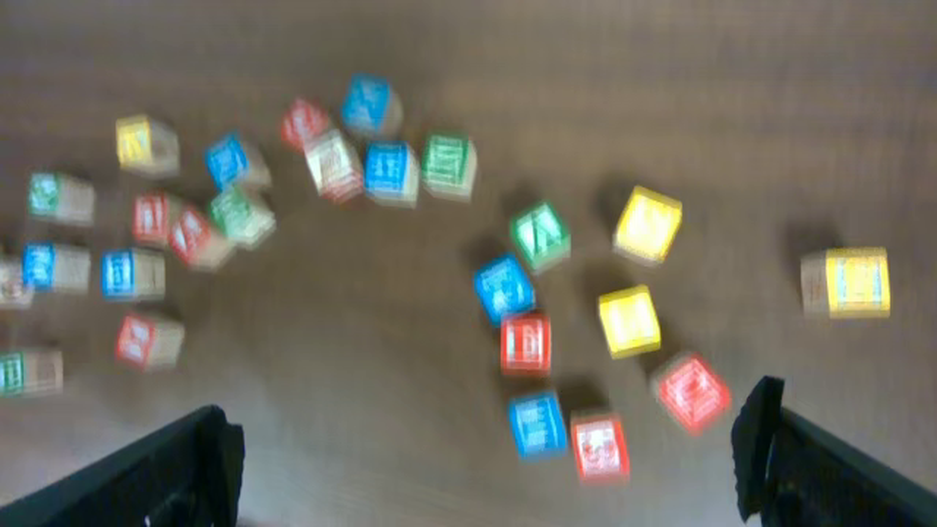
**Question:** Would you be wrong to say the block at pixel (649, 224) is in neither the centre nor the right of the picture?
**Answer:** yes

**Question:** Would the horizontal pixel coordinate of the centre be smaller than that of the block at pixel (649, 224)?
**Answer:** yes

